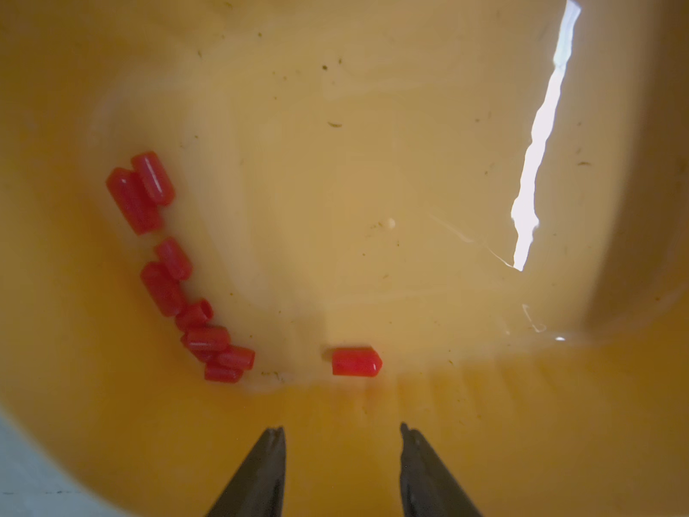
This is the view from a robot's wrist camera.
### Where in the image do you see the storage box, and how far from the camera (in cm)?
(357, 133), 10.3 cm

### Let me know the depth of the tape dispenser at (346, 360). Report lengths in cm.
Not in view

